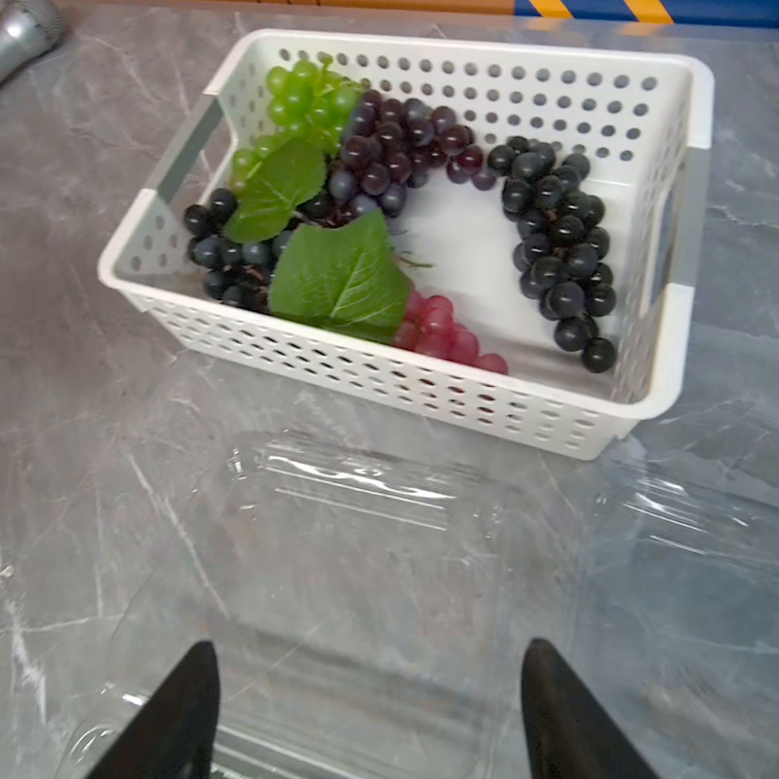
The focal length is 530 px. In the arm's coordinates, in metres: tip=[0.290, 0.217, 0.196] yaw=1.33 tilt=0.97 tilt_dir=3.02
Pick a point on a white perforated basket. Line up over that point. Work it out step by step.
White perforated basket: at (447, 407)
Going straight down, the gripper lands at: (439, 675)
Offset right in the picture ≈ 0.013 m
Offset up in the picture ≈ 0.120 m
Picture right, in the arm's axes = (cos(yaw), sin(yaw)) = (cos(1.33), sin(1.33)) = (0.238, 0.971)
Picture up, in the arm's axes = (-sin(yaw), cos(yaw)) = (-0.971, 0.238)
Move = offset right × picture right + offset up × picture up = 0.013 × (0.238, 0.971) + 0.120 × (-0.971, 0.238) = (-0.113, 0.041) m
New position = tip + move = (0.290, 0.217) + (-0.113, 0.041) = (0.177, 0.258) m
Distance to move = √((-0.113)² + 0.041²) = 0.120 m
Lined up already (within 0.02 m)? 0.120 ≥ 0.02, so no
